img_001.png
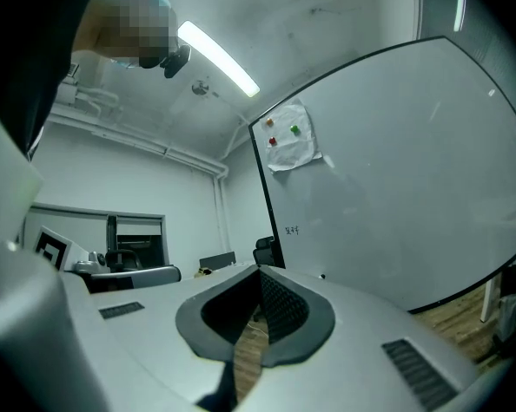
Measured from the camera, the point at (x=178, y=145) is 2.05 m away.
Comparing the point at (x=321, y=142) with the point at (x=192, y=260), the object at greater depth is the point at (x=192, y=260).
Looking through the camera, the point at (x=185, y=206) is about 2.26 m away.
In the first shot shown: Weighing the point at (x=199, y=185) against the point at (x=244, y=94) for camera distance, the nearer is the point at (x=244, y=94).
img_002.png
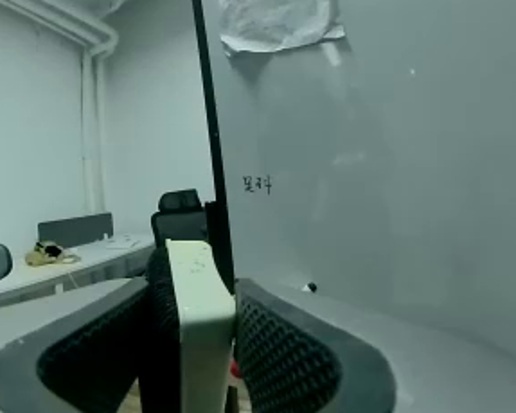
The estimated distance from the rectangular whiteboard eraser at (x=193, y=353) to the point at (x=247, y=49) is 0.44 m.
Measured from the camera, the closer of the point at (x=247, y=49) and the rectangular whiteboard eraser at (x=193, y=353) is the rectangular whiteboard eraser at (x=193, y=353).
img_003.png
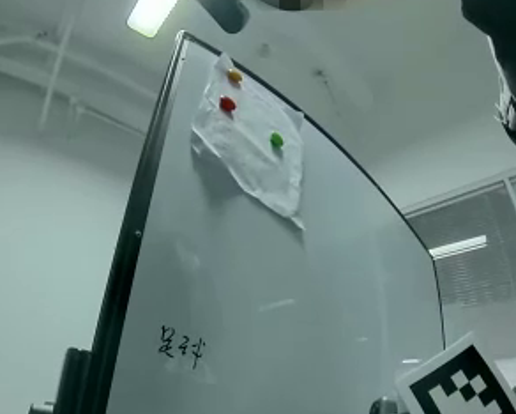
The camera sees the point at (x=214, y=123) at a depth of 0.39 m.
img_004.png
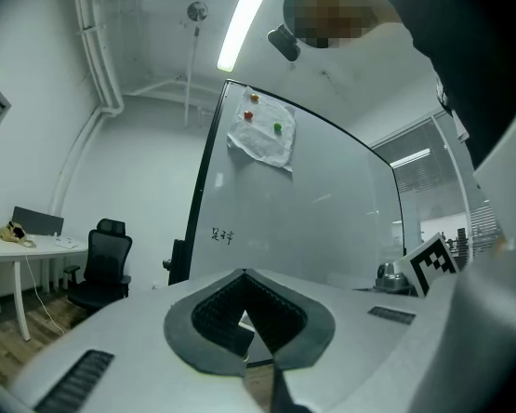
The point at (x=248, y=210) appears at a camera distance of 0.33 m.
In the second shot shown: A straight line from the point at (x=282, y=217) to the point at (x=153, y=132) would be 2.24 m long.
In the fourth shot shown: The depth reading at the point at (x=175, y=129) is 1.95 m.
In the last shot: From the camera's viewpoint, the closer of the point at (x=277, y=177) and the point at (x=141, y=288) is the point at (x=277, y=177).
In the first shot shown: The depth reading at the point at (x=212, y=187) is 2.92 m.
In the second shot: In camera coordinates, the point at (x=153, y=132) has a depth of 2.32 m.
